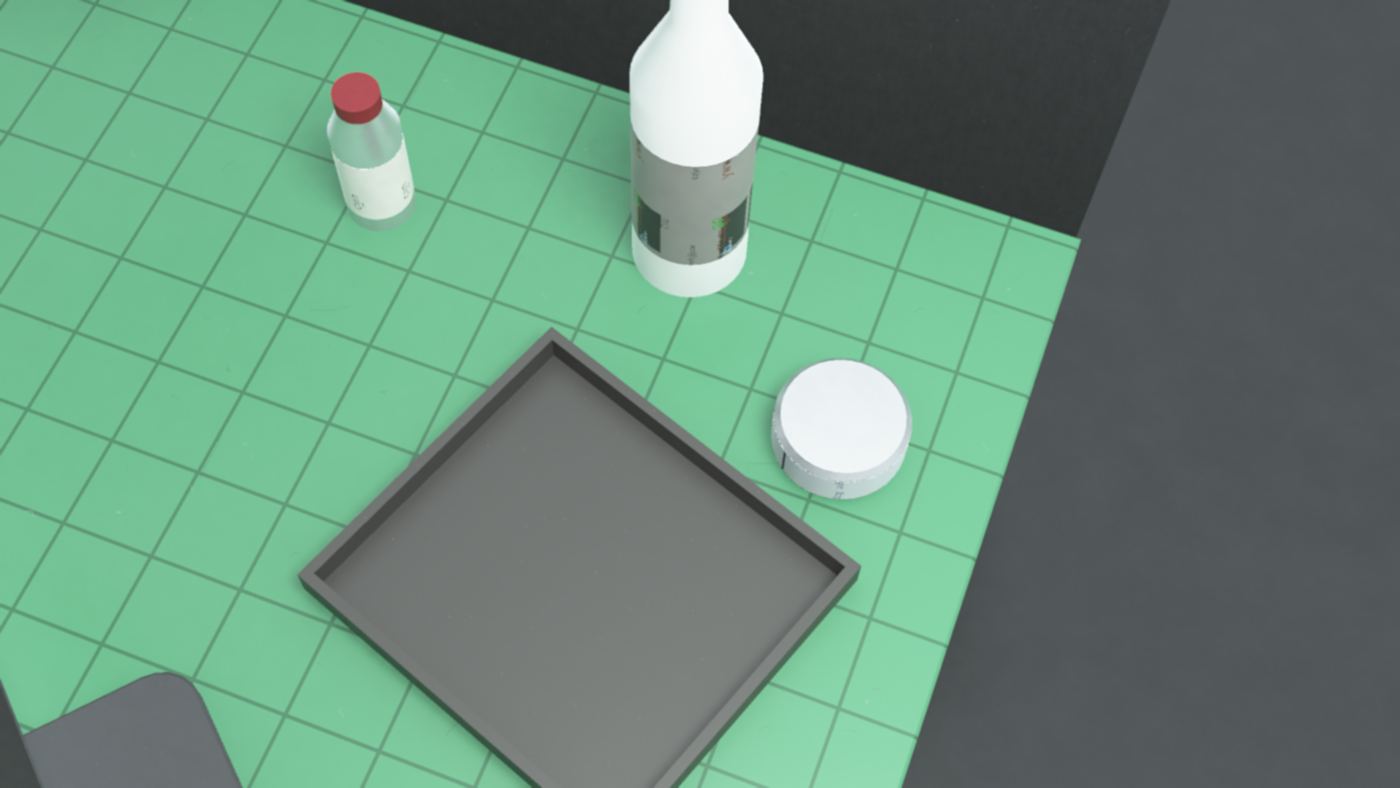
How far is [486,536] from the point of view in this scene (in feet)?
3.577

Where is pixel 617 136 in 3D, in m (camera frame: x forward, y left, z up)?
(1.232, 0.057, 0.177)

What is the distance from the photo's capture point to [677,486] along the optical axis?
1.109 metres

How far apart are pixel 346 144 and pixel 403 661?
1.056ft

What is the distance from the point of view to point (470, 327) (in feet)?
3.806

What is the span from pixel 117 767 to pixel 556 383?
0.346m

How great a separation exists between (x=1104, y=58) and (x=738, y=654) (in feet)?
2.129

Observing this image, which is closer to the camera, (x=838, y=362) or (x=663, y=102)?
(x=663, y=102)

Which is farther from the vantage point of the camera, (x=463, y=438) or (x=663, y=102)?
(x=463, y=438)

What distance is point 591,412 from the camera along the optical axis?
1.131 meters

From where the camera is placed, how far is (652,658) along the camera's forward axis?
1.058 metres

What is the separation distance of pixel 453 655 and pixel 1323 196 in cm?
163.7

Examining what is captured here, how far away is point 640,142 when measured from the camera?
41.32 inches

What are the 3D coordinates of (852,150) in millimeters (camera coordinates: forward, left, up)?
(1676, -142, 227)

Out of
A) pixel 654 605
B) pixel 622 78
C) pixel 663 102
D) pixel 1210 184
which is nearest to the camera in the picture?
pixel 663 102

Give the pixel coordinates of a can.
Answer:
(841, 428)

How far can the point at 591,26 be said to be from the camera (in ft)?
5.443

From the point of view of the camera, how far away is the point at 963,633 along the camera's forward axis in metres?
2.036
